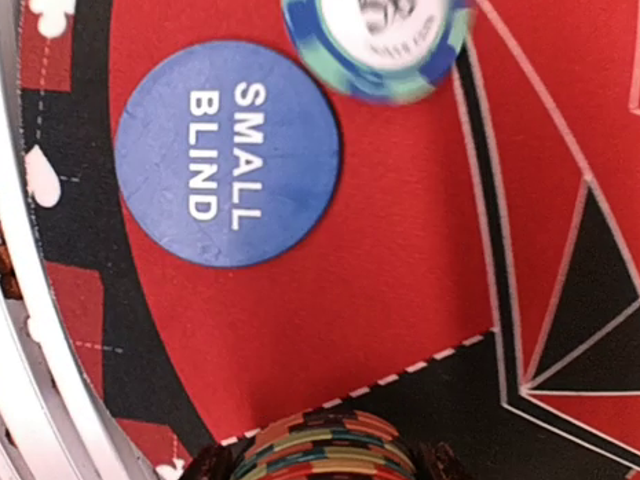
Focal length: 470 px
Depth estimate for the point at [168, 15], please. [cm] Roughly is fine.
9 cm
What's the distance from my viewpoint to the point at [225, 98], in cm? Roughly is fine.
9 cm
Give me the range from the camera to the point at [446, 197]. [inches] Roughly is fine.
4 in
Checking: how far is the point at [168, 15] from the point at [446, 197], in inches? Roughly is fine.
3 in
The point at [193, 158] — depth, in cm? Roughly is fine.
10 cm
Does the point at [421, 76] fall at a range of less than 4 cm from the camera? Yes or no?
No
